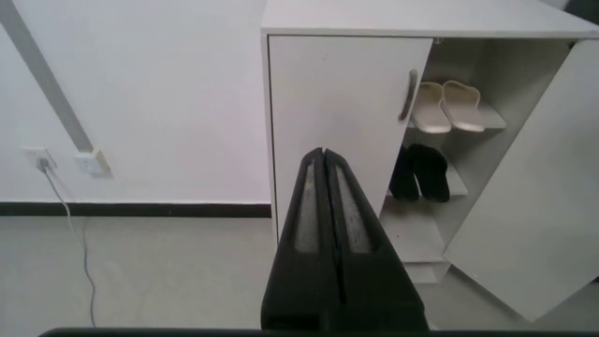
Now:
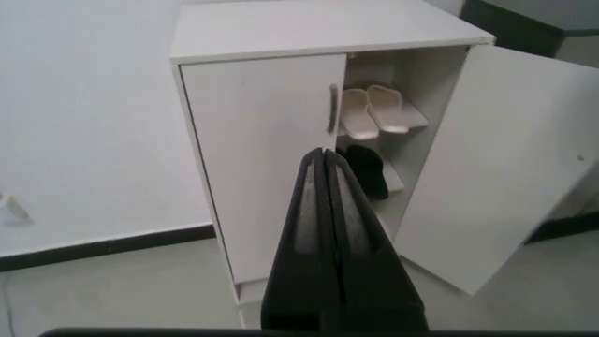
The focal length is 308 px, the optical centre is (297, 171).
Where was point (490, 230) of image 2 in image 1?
[565, 251]
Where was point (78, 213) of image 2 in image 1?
[149, 174]
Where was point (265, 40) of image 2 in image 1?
[352, 19]
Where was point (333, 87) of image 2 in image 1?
[413, 73]
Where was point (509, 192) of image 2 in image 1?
[597, 210]
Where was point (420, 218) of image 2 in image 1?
[482, 227]
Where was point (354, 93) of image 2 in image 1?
[429, 86]
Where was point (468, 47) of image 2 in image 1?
[573, 42]
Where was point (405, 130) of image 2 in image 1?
[481, 129]
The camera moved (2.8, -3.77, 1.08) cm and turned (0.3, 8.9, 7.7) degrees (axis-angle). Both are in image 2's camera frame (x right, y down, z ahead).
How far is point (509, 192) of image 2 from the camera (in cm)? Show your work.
Same point in image 1: (597, 210)
Lens distortion: small
Without the rotation = (597, 210) rotated by (-0.3, -8.9, -7.7) degrees = (518, 174)
Parallax in y = 174 − 192 = -18 px
Pixels from centre = 174 − 171 = 3 px
Depth = (focal length × move down − pixels from centre × move ahead) ÷ parallax = (308 × (-3.77) − 3 × 1.08) ÷ (-18) = (-1161.16 − 3.24) ÷ (-18) = -1164.4 ÷ (-18) = 64.7 cm
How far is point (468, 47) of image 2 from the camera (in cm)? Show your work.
Same point in image 1: (573, 42)
Lens distortion: small
Without the rotation = (573, 42) rotated by (-0.3, -8.9, -7.7) degrees = (480, 29)
Parallax in y = 29 − 47 = -18 px
Pixels from centre = 29 − 171 = -142 px
Depth = (focal length × move down − pixels from centre × move ahead) ÷ parallax = (308 × (-3.77) − (-142) × 1.08) ÷ (-18) = (-1161.16 − (-153.36)) ÷ (-18) = -1007.8 ÷ (-18) = 56.0 cm
